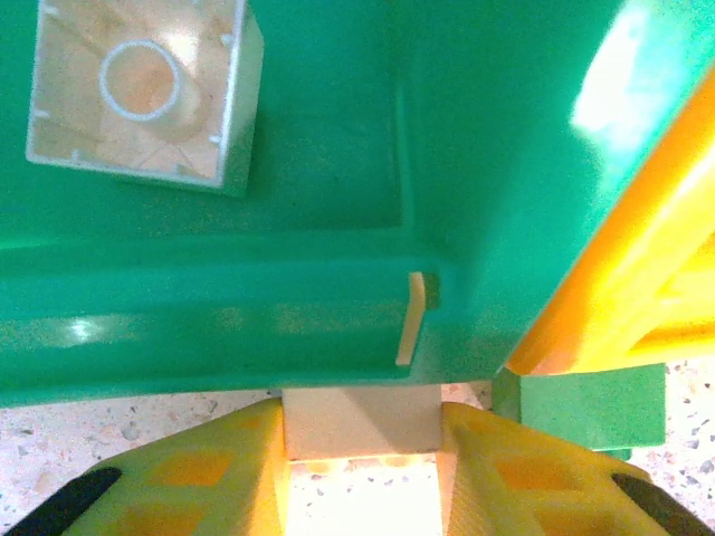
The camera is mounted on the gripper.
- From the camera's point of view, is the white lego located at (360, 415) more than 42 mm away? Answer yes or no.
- yes
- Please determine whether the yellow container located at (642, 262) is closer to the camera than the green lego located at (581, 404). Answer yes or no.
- yes
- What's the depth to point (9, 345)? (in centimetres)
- around 5.5 cm
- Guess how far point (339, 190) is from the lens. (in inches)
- around 3.5 in
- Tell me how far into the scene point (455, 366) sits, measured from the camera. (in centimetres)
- around 6.3 cm
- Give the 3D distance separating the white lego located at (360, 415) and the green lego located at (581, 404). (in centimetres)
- around 4.5 cm
